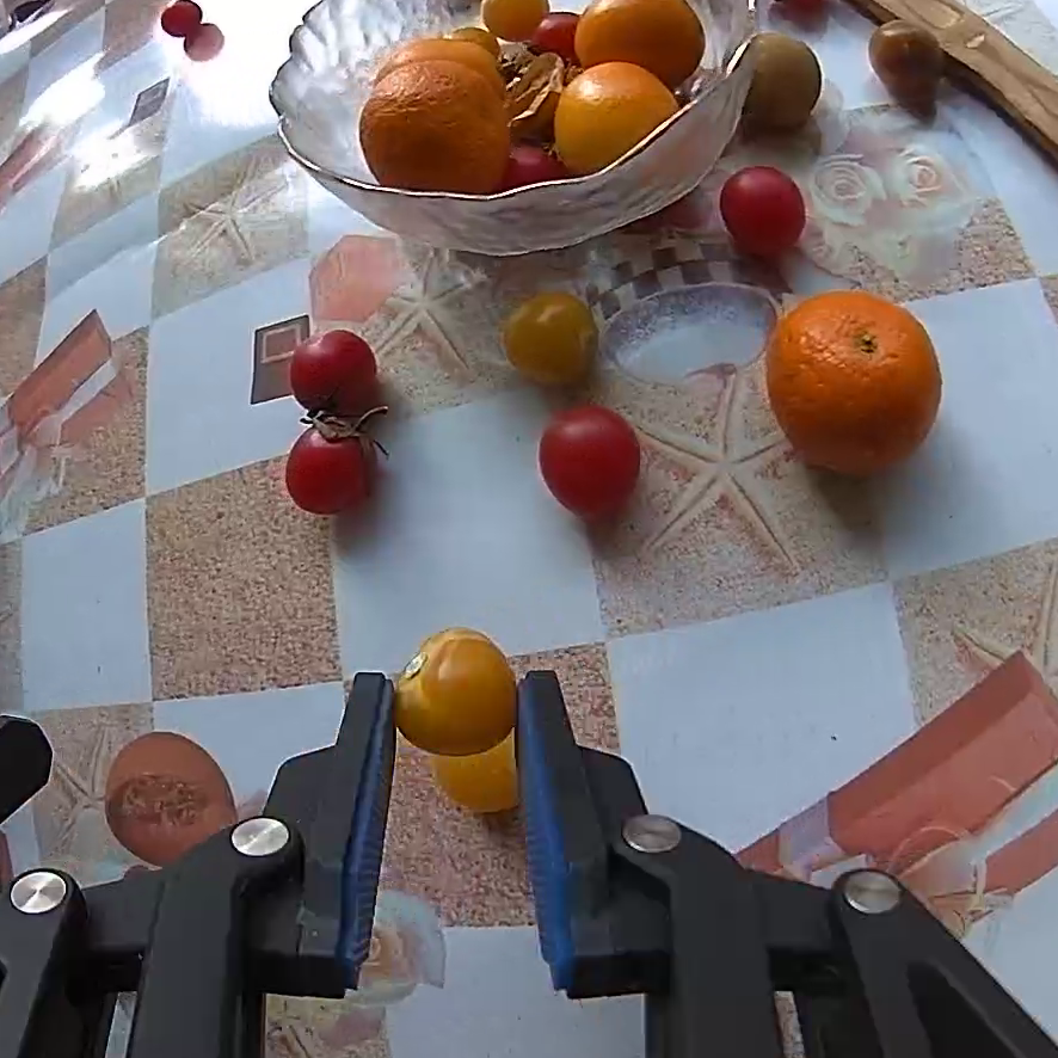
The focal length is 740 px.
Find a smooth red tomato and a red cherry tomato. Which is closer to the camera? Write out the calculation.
Smooth red tomato: at (332, 373), depth ~ 18.0 cm
Red cherry tomato: at (590, 448), depth ~ 15.2 cm
Comparison: 15.2 < 18.0
Closer: red cherry tomato
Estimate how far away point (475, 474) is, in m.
0.180
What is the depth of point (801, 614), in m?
0.146
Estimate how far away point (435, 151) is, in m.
0.144
